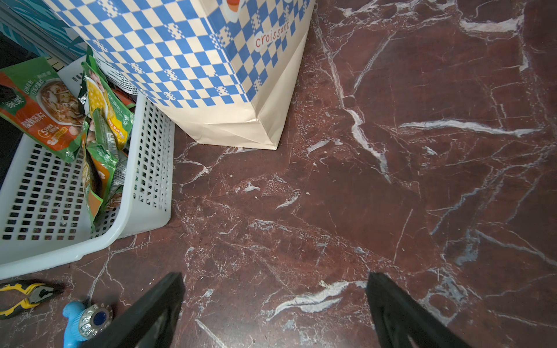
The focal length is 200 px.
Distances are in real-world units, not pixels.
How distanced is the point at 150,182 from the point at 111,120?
149 mm

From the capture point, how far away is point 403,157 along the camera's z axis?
9.59 inches

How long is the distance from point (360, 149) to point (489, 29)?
23.2 cm

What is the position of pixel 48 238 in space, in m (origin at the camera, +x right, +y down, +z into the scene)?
(-0.375, 0.106, 0.325)

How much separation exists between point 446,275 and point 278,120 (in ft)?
0.816

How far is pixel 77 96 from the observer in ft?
1.358

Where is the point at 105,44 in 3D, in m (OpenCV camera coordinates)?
(-0.162, -0.113, 0.188)

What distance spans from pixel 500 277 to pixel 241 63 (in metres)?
0.306

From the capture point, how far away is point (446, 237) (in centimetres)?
20.5

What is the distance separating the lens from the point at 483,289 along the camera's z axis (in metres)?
0.184

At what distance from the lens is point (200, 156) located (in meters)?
0.346

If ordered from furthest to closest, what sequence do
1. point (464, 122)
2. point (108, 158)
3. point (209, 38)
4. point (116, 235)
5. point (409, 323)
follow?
point (108, 158) → point (464, 122) → point (116, 235) → point (209, 38) → point (409, 323)

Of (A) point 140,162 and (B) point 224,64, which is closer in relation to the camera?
(B) point 224,64

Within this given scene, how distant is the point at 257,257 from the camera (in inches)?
10.12

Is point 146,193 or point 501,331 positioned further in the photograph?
point 146,193

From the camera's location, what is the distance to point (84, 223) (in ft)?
1.186

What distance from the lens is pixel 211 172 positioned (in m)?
0.327

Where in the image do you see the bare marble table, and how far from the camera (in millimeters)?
(391,180), 239 millimeters
